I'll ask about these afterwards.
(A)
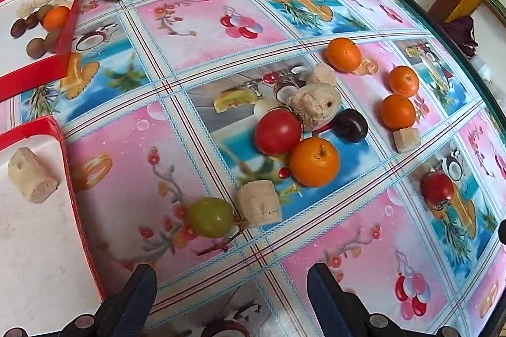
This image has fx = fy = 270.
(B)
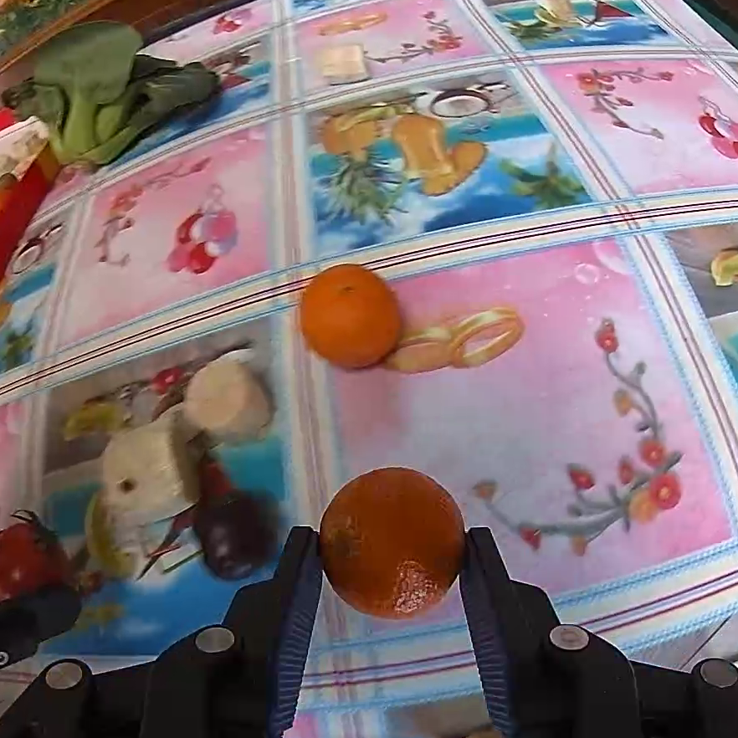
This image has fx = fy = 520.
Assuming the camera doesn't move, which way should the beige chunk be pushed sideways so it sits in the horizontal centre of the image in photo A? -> right
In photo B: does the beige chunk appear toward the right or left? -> left
